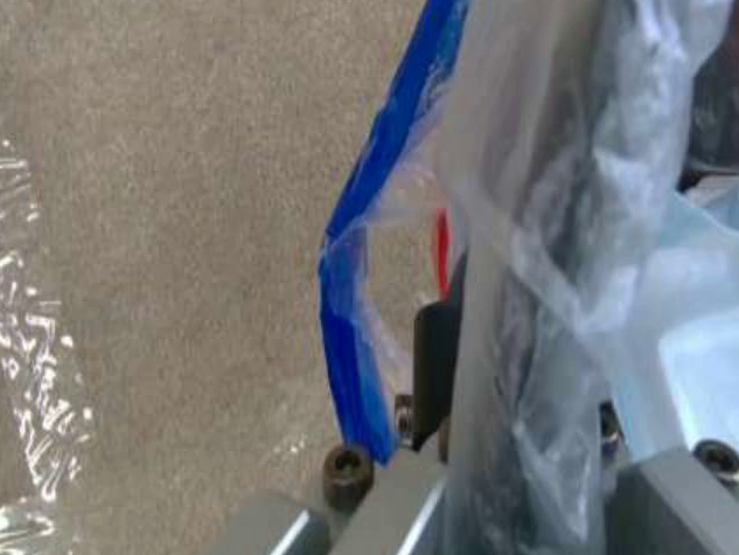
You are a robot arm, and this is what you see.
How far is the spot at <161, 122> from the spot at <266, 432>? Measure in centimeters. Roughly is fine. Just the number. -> 19
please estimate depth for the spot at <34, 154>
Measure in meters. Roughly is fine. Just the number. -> 0.41
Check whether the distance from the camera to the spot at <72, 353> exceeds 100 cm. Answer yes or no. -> no
